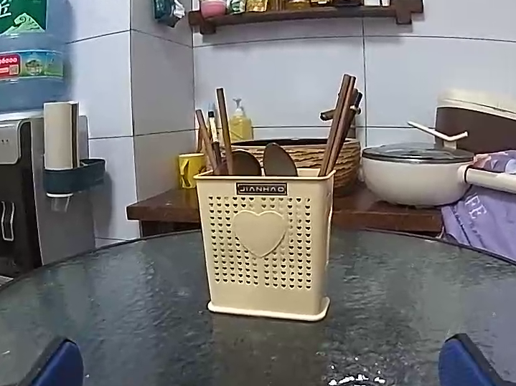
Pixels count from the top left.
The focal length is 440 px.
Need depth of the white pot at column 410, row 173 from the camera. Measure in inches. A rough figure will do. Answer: approximately 37in
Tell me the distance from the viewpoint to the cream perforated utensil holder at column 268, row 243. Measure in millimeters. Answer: approximately 459mm
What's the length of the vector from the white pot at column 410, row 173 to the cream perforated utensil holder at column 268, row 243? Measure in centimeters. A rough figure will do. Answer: approximately 60cm
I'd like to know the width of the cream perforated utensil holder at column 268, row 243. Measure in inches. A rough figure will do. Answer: approximately 5in
